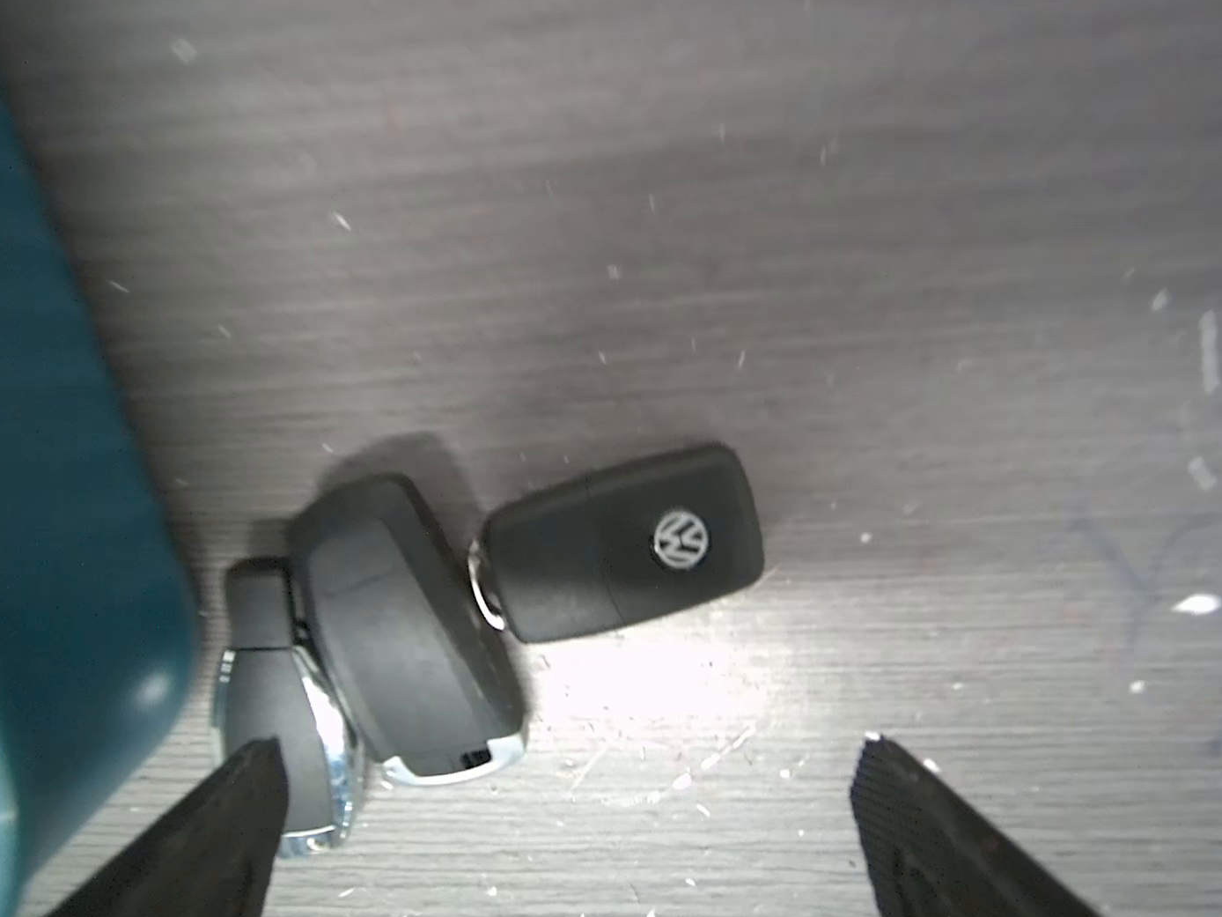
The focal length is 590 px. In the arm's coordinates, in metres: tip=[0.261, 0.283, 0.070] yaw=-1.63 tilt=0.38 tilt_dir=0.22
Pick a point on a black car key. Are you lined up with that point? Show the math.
Black car key: at (627, 545)
Spot straight below the gripper: (615, 644)
Gap right in the image ~ 0.003 m
Gap up in the image ~ 0.023 m
Image right, in the arm's axes = (cos(yaw), sin(yaw)) = (cos(-1.63), sin(-1.63)) = (-0.059, -0.998)
Image up, in the arm's axes = (-sin(yaw), cos(yaw)) = (0.998, -0.059)
Move = gap right * image right + gap up * image up = 0.003 * (-0.059, -0.998) + 0.023 * (0.998, -0.059) = (0.023, -0.004) m
New position = tip + move = (0.261, 0.283) + (0.023, -0.004) = (0.284, 0.279) m
Distance to move = sqrt(0.023**2 + (-0.004)**2) = 0.023 m
Lined up (within 0.02 m)? 0.023 >= 0.02, so no
